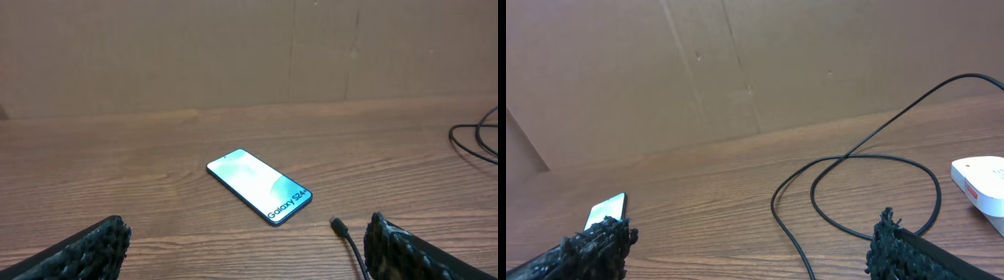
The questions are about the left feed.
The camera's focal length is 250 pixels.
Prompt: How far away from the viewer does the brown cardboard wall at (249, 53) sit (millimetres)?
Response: 571mm

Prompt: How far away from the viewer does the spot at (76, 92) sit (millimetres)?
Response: 580mm

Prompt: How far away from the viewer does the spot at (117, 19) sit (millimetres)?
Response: 515mm

